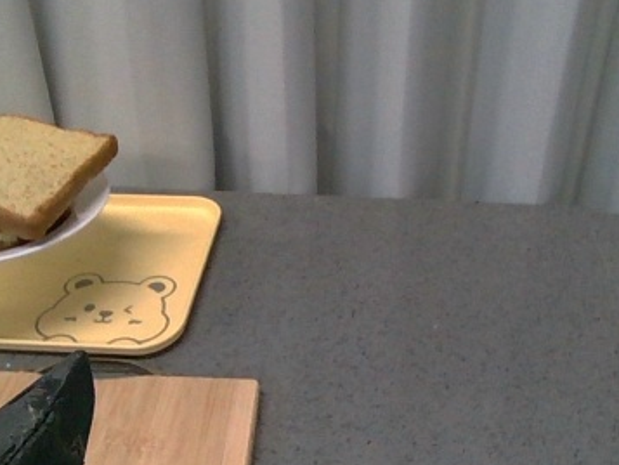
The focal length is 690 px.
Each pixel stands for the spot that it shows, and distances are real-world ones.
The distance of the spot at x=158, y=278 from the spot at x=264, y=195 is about 188 mm.
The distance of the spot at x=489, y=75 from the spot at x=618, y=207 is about 202 mm.
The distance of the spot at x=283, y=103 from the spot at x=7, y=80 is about 271 mm.
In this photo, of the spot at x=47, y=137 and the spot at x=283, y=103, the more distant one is the spot at x=283, y=103.
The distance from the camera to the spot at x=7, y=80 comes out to 668 mm.
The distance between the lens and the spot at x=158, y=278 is 590 mm.
